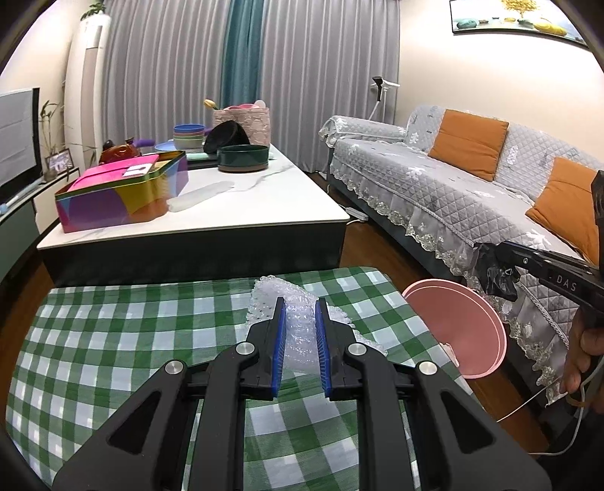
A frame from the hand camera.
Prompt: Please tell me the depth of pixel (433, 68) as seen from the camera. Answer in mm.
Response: Close to 1331 millimetres.

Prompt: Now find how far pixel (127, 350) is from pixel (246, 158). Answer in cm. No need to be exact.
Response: Around 50 centimetres.

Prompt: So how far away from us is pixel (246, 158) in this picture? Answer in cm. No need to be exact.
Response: It's roughly 55 centimetres from the lens.

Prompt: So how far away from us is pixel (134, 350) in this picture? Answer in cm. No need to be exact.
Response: 22 centimetres, roughly.

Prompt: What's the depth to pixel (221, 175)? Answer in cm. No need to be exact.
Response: That's 53 centimetres.

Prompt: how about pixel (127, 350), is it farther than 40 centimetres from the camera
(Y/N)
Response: N.

